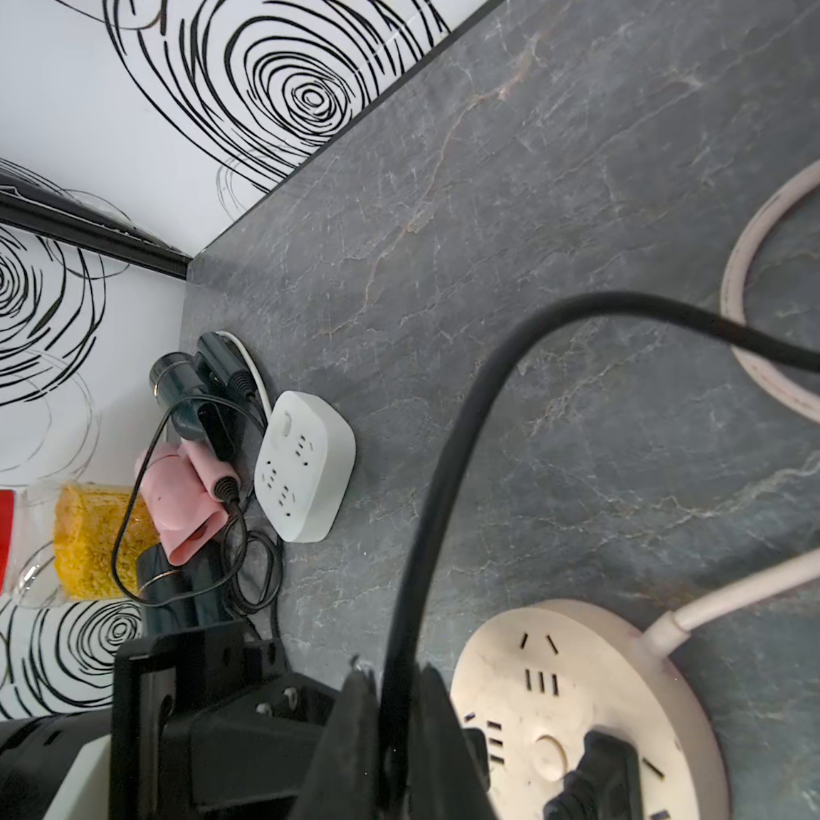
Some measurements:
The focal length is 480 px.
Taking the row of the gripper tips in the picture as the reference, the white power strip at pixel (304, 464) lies above it.
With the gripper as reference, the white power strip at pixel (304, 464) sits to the left.
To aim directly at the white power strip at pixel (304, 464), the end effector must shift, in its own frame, down.
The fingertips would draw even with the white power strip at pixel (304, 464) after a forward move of 9.7 in.
